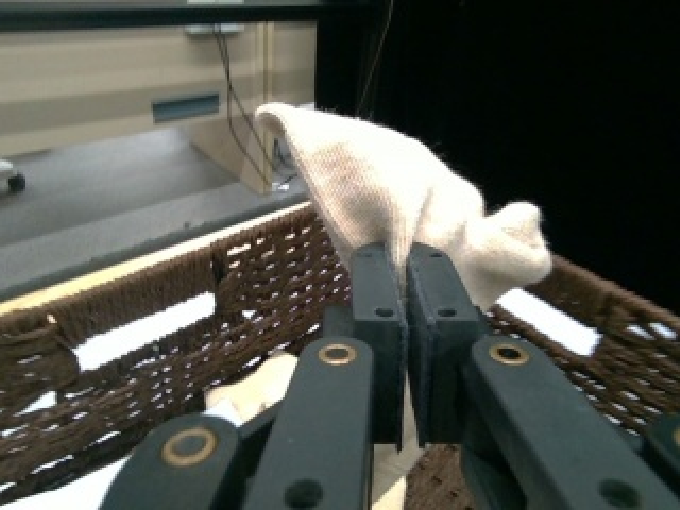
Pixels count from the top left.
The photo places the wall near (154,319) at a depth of 0.26 m.
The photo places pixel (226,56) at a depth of 1.42 m.
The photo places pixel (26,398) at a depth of 0.22 m.
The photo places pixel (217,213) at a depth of 1.65 m.
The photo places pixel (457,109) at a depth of 1.36 m.
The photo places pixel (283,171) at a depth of 1.88 m.
